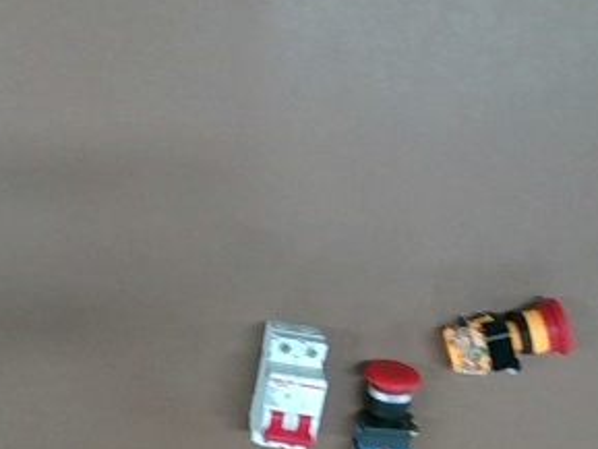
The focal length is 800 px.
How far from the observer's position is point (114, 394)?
1.820 ft

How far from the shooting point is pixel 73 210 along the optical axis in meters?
0.530

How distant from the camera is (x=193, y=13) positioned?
20.26 inches

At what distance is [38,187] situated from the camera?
526mm

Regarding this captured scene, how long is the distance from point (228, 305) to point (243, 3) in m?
0.199

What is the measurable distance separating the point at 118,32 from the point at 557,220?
12.30 inches

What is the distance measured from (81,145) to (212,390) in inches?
7.55

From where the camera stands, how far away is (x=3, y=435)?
55.5 cm

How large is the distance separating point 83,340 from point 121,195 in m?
0.107

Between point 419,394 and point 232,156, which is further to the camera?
point 419,394

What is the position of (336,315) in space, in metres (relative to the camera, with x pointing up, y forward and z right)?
(-0.063, 0.555, 0.024)

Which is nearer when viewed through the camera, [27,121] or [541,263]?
[27,121]

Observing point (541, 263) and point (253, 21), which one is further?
point (541, 263)

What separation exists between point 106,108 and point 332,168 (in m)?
0.153

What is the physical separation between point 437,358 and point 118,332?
0.222 meters

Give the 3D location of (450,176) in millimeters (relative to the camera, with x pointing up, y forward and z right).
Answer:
(30, 543, 97)

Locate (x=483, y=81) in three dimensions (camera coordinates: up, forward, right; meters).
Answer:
(0.090, 0.533, 0.115)

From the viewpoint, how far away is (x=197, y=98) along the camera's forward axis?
52.4 centimetres

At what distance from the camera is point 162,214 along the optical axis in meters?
0.535

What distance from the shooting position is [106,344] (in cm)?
54.8

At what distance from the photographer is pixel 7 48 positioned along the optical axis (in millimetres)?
510
